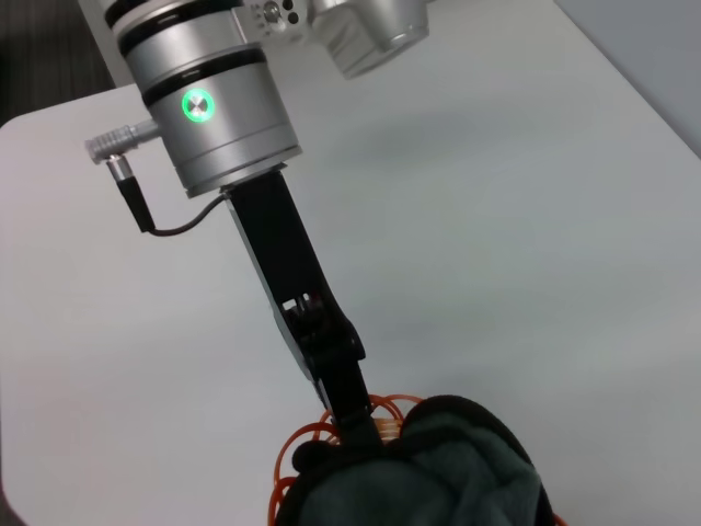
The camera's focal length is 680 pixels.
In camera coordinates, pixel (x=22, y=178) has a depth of 55 cm.
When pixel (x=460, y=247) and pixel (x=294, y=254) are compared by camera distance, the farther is pixel (x=460, y=247).
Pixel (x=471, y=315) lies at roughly 46 cm from the camera.
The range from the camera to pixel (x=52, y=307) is 50 cm.
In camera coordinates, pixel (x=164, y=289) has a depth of 49 cm.
